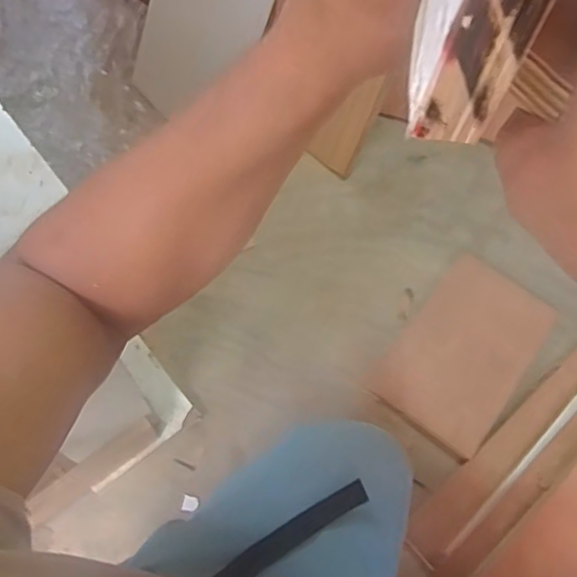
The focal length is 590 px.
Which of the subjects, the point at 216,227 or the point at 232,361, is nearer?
the point at 216,227

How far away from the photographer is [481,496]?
883mm

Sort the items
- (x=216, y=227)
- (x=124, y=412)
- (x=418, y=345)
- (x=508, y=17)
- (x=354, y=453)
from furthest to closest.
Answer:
(x=418, y=345), (x=124, y=412), (x=354, y=453), (x=216, y=227), (x=508, y=17)

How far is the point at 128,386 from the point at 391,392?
43.0 cm

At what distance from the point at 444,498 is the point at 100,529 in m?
0.529

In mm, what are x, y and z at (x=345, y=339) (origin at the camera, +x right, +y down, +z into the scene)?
(99, 88, 1025)

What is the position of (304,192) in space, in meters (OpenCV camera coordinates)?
(0.029, -0.181, 1.116)

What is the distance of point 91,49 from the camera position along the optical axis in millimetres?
1686

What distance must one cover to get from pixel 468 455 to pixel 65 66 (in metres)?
1.443

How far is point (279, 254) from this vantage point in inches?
42.48

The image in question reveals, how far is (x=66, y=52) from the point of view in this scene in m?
1.655

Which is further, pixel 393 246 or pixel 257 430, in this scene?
pixel 393 246

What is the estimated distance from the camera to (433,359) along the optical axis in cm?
100.5

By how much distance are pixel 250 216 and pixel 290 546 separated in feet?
1.293

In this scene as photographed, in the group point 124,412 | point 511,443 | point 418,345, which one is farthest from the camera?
point 418,345

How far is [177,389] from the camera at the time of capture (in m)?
0.947

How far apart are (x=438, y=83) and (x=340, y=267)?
920mm

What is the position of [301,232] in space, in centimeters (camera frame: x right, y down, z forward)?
(2.4, -10.3, 109.2)

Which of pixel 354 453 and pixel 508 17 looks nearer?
pixel 508 17

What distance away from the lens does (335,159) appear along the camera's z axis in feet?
3.762

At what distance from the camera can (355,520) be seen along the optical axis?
620 mm

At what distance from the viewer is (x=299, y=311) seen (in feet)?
3.395
